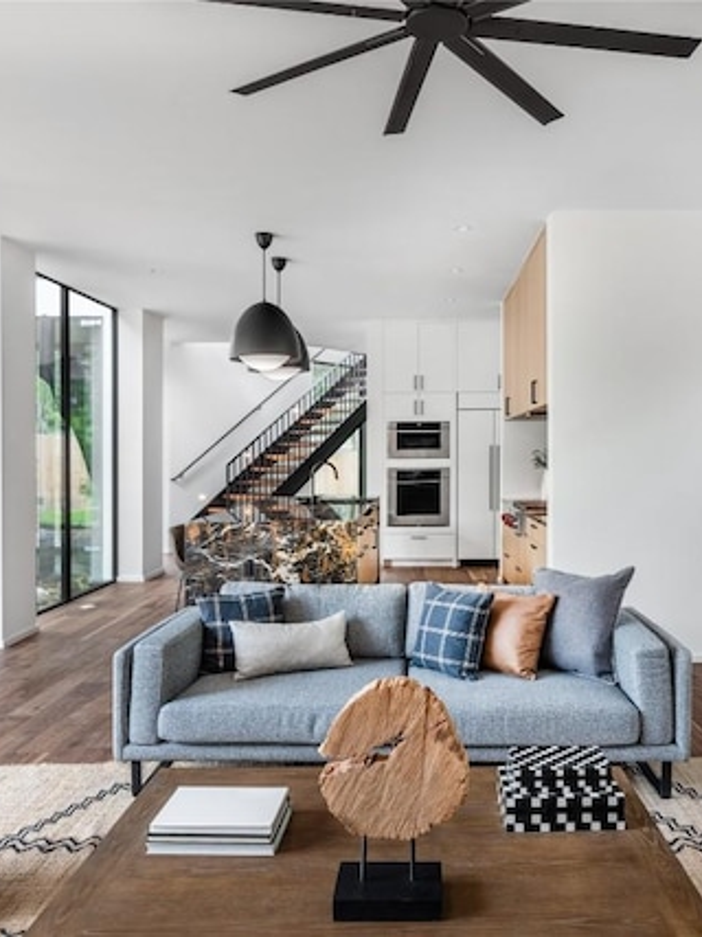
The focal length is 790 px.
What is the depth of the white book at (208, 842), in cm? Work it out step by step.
Opposite edges: (145, 852), (287, 830)
Actual size ≈ 31.9 cm
Size in the image = sqrt((287 - 145)^2 + (852 - 830)^2) = 144 px
Distance = focal length * actual size / size in the image = 790 * 31.9 / 144 = 175.0 cm
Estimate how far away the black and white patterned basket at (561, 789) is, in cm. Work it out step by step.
Opposite edges: (498, 792), (624, 792)
Actual size ≈ 30.1 cm
Size in the image = 624 - 498 = 126 px
Distance = focal length * actual size / size in the image = 790 * 30.1 / 126 = 188.7 cm
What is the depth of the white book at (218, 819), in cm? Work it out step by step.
Opposite edges: (154, 816), (289, 815)
Actual size ≈ 30.2 cm
Size in the image = sqrt((289 - 154)^2 + (816 - 815)^2) = 135 px
Distance = focal length * actual size / size in the image = 790 * 30.2 / 135 = 176.7 cm
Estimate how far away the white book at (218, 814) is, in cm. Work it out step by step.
Opposite edges: (159, 811), (284, 812)
Actual size ≈ 29.2 cm
Size in the image = sqrt((284 - 159)^2 + (812 - 811)^2) = 125 px
Distance = focal length * actual size / size in the image = 790 * 29.2 / 125 = 184.5 cm
